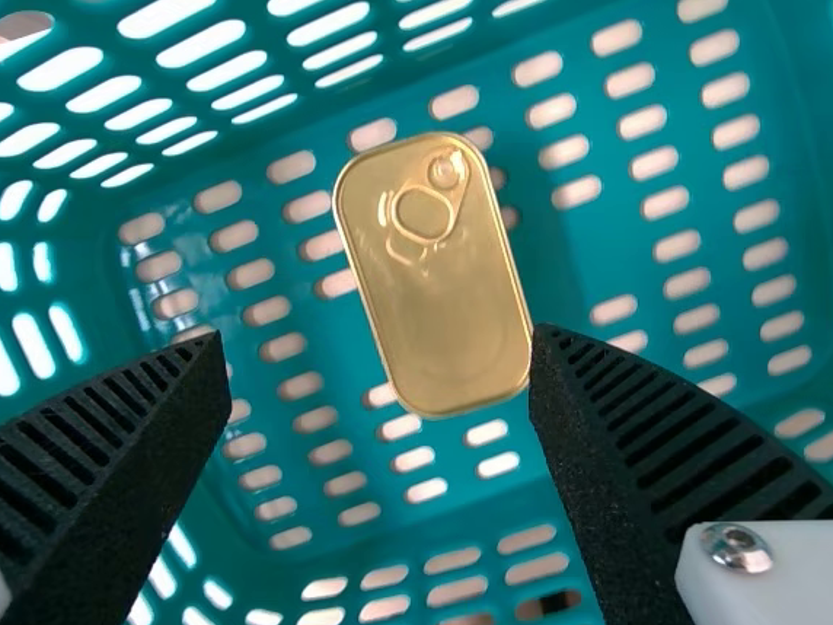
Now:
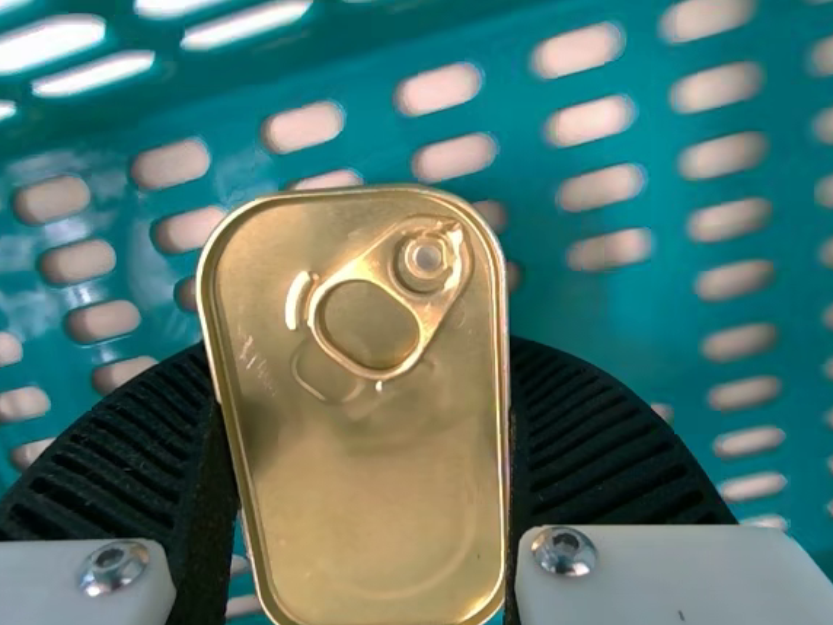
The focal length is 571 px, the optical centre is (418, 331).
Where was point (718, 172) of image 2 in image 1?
[637, 133]
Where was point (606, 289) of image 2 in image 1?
[576, 217]
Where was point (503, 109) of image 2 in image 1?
[494, 109]
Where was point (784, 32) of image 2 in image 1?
[662, 42]
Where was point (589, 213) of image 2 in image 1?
[557, 168]
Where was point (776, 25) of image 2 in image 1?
[657, 39]
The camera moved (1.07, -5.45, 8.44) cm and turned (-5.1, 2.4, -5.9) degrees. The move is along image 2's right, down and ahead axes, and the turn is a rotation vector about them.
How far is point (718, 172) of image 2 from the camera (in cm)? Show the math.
In image 1: (637, 133)
Lens distortion: small
With the camera's turn undone = (637, 133) rotated by (5.1, -2.4, 5.9) degrees = (639, 101)
Parallax in x = 639 - 718 = -79 px
Pixels from centre = 639 - 418 = 221 px
Depth = (focal length · move right - pixels from centre · move ahead) / parallax = (571 · 1.07 - 221 · 8.44) / (-79) = (610.97 - 1865.24) / (-79) = -1254.27 / (-79) = 15.9 cm
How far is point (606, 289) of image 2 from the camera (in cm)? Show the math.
In image 1: (576, 217)
Lens distortion: small
With the camera's turn undone = (576, 217) rotated by (5.1, -2.4, 5.9) degrees = (567, 181)
Parallax in y = 181 - 289 = -108 px
Pixels from centre = 181 - 331 = -150 px
Depth = (focal length · move down - pixels from centre · move ahead) / parallax = (571 · (-5.45) - (-150) · 8.44) / (-108) = (-3111.95 - (-1266)) / (-108) = -1845.95 / (-108) = 17.1 cm
